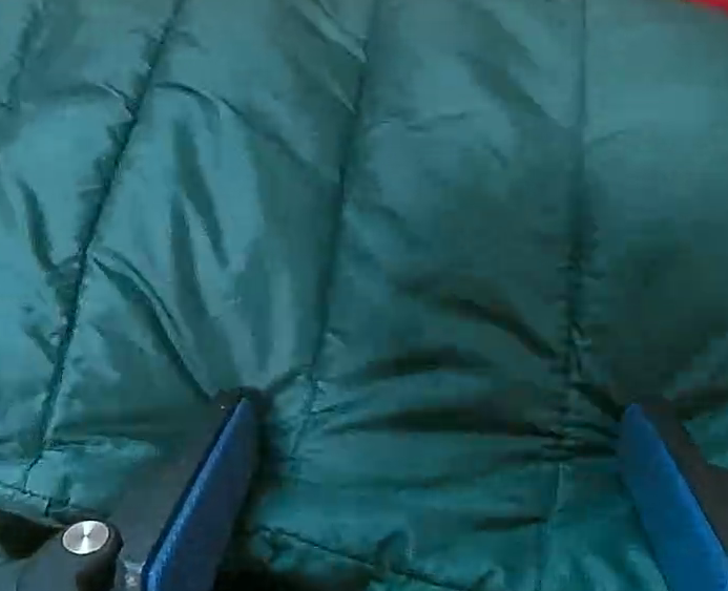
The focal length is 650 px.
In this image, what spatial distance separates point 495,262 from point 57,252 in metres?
0.088

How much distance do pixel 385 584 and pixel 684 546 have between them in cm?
4.7

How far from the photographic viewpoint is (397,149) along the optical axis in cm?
12.6

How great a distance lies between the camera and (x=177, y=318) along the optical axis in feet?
0.388

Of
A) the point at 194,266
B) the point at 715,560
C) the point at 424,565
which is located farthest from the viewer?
the point at 194,266

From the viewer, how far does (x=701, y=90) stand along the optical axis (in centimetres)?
12.4

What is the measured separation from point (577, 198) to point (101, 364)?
9.6 centimetres

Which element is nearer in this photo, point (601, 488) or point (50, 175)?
point (601, 488)

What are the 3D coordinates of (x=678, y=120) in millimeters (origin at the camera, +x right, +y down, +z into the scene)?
(66, -36, 121)

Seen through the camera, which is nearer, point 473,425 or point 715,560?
point 715,560

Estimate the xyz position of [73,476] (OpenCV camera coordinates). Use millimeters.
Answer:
(-54, 34, 109)

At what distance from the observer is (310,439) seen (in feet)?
0.359

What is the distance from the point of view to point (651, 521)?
0.092 meters

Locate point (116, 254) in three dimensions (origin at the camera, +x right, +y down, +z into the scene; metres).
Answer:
(-0.049, -0.007, 0.122)

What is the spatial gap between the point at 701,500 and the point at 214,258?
3.65 inches

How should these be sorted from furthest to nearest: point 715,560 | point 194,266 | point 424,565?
point 194,266
point 424,565
point 715,560

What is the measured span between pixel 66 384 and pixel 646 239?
11.3 cm

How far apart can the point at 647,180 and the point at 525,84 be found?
3.3 centimetres

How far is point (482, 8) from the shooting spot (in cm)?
13.8

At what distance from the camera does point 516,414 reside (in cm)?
10.9

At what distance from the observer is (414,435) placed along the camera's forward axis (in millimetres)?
108

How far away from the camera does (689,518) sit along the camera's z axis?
7.9 cm
